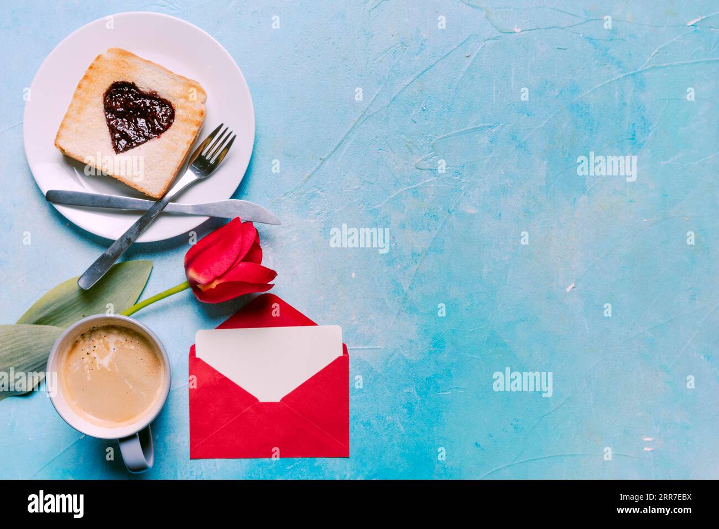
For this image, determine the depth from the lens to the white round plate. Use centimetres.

59.6

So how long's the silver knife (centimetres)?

20.4

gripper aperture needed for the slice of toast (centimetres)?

10.8

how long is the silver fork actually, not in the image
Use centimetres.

19.0

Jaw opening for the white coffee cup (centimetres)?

9.8

